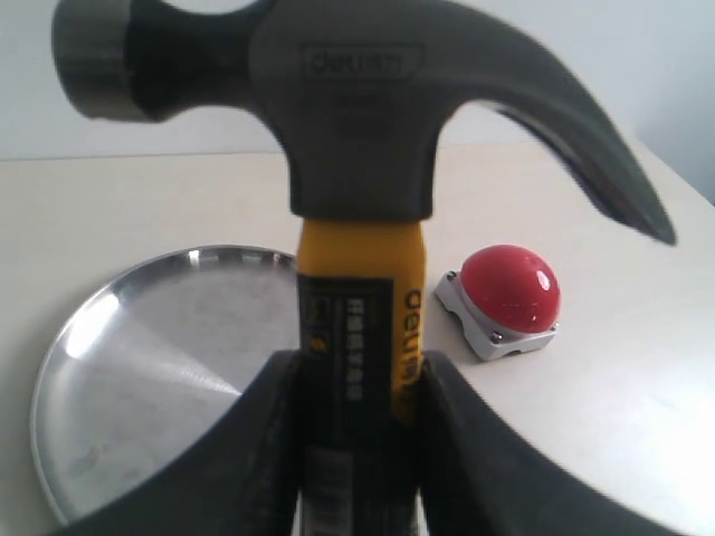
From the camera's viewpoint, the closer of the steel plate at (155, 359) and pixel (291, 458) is pixel (291, 458).
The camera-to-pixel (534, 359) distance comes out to twenty inches.
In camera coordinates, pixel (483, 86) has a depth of three inches.
